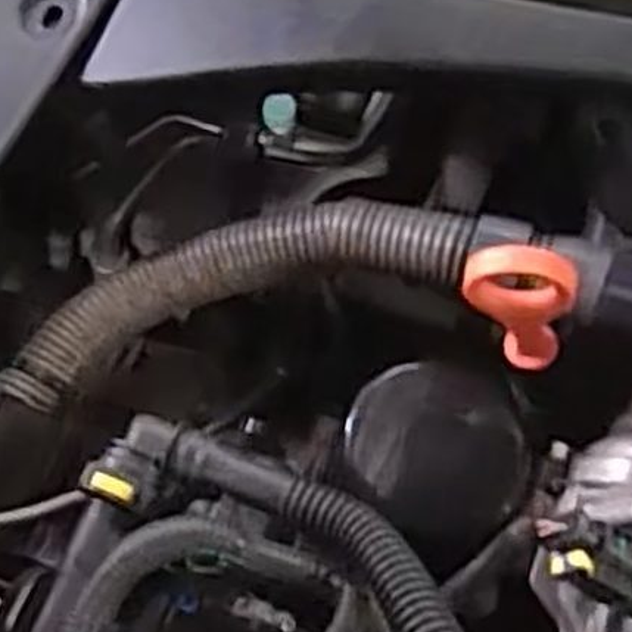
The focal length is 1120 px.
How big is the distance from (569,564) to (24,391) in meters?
0.225

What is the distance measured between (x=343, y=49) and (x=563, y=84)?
0.269ft

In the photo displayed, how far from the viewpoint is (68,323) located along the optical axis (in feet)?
1.522

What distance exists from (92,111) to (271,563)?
0.343 metres

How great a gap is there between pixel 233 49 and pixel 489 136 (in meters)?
0.264

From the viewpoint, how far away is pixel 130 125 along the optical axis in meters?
0.657

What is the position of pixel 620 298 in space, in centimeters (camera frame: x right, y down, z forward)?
(11.3, -0.7, 43.7)

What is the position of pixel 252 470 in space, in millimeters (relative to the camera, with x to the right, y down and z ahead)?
(-23, 55, 399)

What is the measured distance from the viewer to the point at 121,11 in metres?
0.473

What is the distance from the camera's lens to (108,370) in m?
0.581

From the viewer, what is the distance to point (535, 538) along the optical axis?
0.371 m

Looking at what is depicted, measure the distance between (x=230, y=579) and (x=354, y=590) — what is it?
44 mm

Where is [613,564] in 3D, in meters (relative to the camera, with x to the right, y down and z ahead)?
(0.092, 0.078, 0.365)

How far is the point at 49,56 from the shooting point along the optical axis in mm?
472

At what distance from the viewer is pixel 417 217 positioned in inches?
18.18

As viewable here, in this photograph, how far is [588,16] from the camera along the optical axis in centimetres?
41.4

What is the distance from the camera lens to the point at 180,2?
470mm

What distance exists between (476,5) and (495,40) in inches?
0.75
